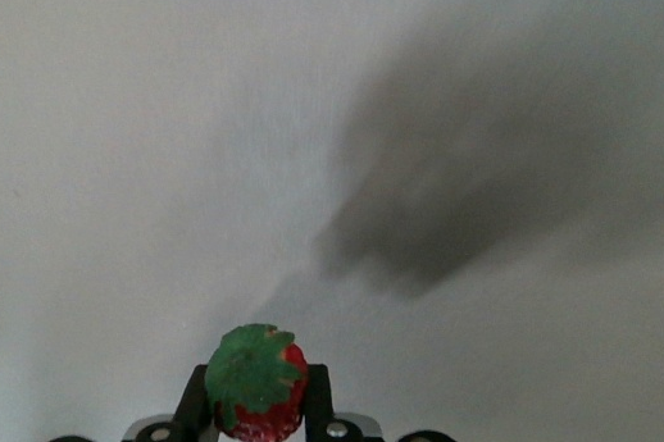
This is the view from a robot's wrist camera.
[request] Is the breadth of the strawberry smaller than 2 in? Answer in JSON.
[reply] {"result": true}
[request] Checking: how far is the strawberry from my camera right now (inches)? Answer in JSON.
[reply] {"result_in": 5.5}
